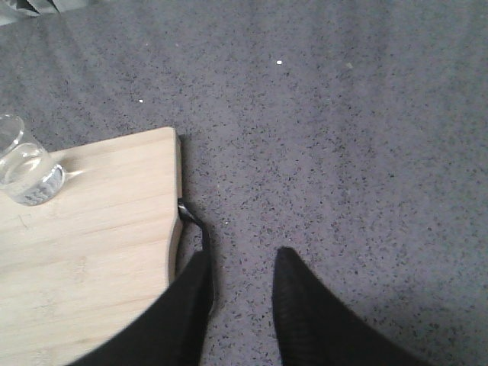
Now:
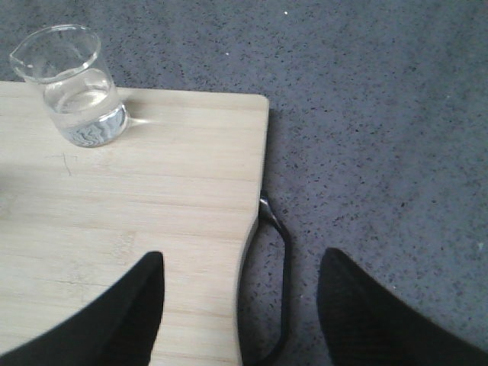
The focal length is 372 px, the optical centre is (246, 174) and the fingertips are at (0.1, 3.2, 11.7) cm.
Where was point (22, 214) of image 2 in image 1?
out of view
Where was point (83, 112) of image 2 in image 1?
[24, 178]
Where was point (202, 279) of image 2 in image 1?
[140, 275]
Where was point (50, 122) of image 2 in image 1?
[3, 194]
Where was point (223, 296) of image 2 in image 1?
[158, 282]
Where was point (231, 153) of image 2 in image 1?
[150, 177]
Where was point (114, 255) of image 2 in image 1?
[72, 278]
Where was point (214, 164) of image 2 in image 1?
[138, 189]
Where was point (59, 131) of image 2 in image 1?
[11, 199]
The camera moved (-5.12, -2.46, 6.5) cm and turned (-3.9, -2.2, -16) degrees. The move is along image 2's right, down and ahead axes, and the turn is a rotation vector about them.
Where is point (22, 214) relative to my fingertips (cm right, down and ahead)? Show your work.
In image 1: out of view, so can't triangulate
Depth ≈ 22.0 cm
Right of the camera ≈ -13.1 cm
Down from the camera ≈ 2.3 cm
Offset = (right, down, depth) − fingertips = (-13.1, 2.3, 22.0) − (0.1, 3.2, 11.7) = (-13.2, -0.9, 10.3) cm
Would closing now pinch that exact spot? no
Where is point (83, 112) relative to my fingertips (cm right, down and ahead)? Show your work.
In image 1: (24, 178)
Lens distortion: small, but the point shifts too little to triangulate reliably
Depth ≈ 22.5 cm
Right of the camera = (x − centre x) × depth ÷ focal length = (83 − 246) × 22.5 ÷ 372 = -9.9 cm
Down from the camera = (y − centre y) × depth ÷ focal length = (112 − 174) × 22.5 ÷ 372 = -3.8 cm
Offset = (right, down, depth) − fingertips = (-9.9, -3.8, 22.5) − (0.1, 3.2, 11.7) = (-10.0, -7.0, 10.8) cm
Would closing now pinch that exact spot? no
